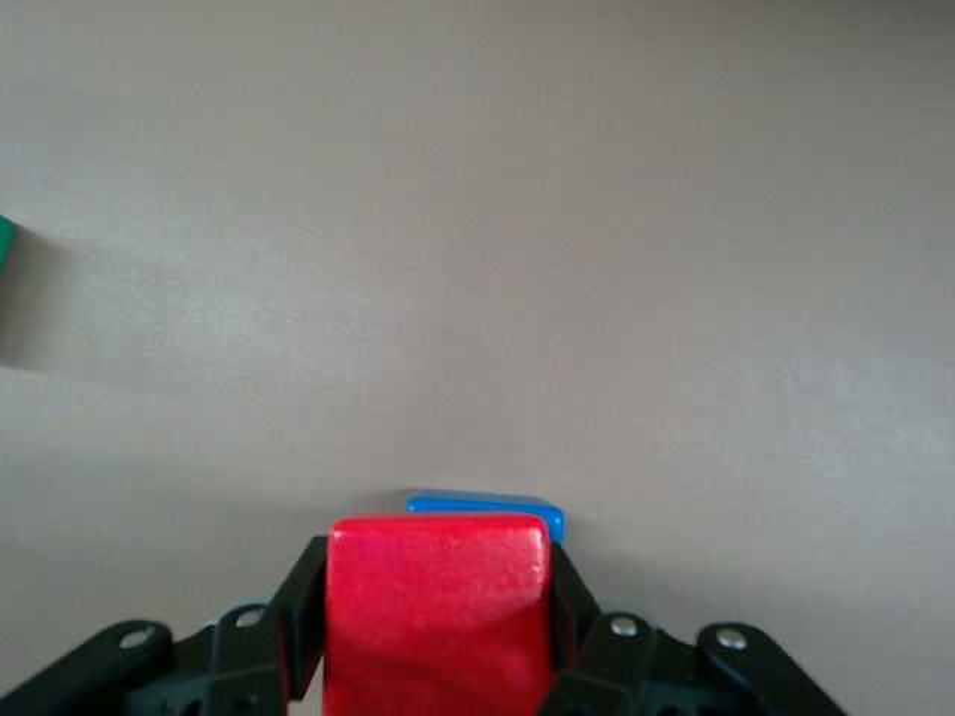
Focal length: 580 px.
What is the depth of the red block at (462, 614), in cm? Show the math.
True span ≈ 5.0 cm
Opposite edges: (326, 614), (548, 614)
Span in pixels = 548 - 326 = 222 px
Depth = focal length * true span / span in pixels = 580 * 5.0 / 222 = 13.1 cm
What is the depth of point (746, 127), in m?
0.254
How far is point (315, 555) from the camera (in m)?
0.144
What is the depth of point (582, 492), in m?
0.229
